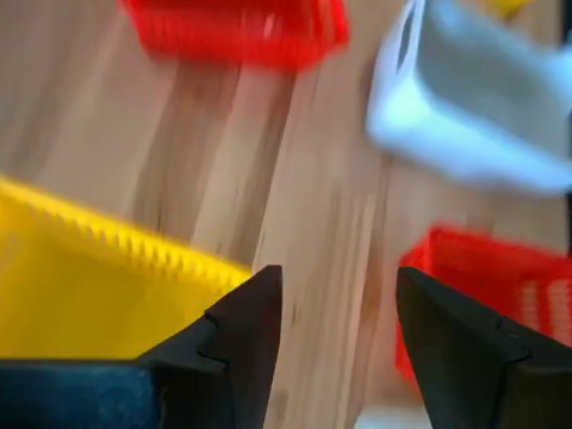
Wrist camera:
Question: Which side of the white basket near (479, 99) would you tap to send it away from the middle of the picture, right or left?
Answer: left

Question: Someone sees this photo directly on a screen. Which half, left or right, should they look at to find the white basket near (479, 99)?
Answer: right

